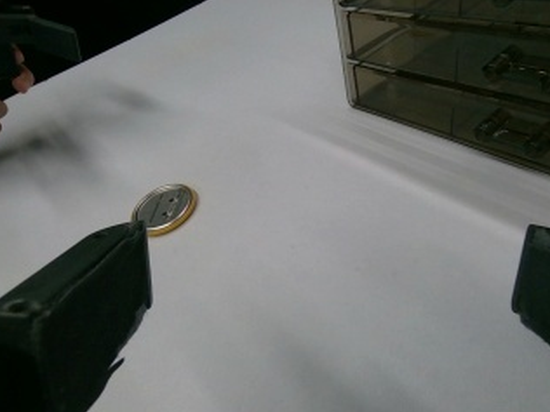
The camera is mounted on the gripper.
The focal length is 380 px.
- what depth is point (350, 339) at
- about 15.4 cm
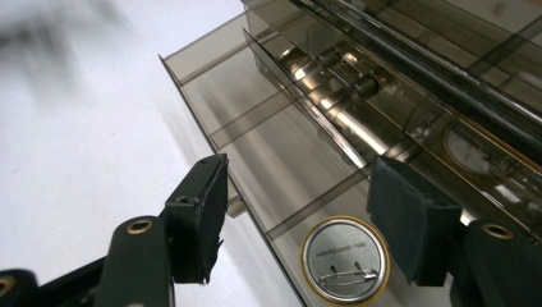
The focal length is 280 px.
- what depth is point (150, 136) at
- about 24.4 cm
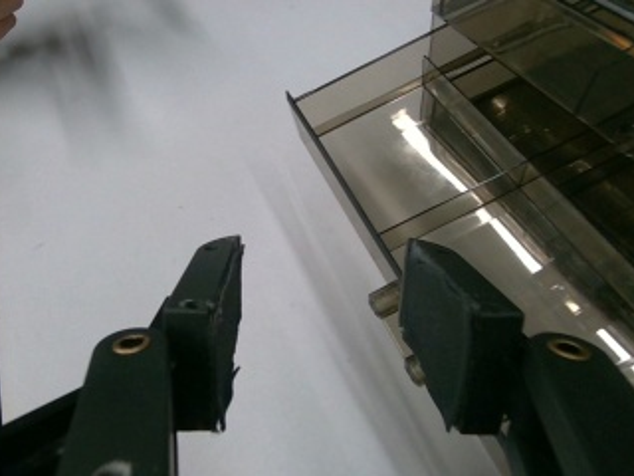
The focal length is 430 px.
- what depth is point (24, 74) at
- about 34.5 cm
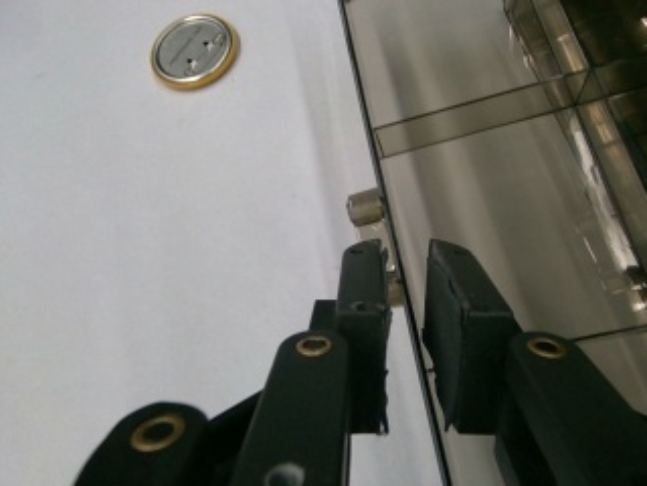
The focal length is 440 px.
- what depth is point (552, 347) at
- about 6.6 cm
